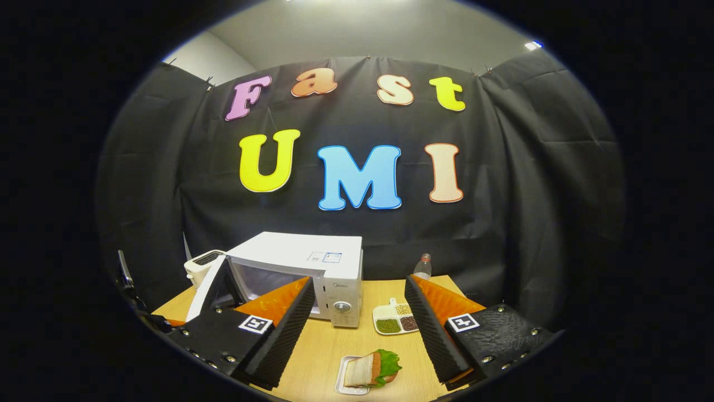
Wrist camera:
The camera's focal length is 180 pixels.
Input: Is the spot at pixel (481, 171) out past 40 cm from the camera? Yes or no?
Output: Yes.
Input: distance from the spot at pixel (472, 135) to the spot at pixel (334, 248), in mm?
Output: ~833 mm.
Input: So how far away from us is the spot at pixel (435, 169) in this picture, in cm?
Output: ~70.4 cm.
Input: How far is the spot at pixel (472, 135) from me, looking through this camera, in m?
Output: ~0.671 m.
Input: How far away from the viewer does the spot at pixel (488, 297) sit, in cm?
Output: ~66.5 cm.
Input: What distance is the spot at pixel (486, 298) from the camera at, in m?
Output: ~0.667 m.
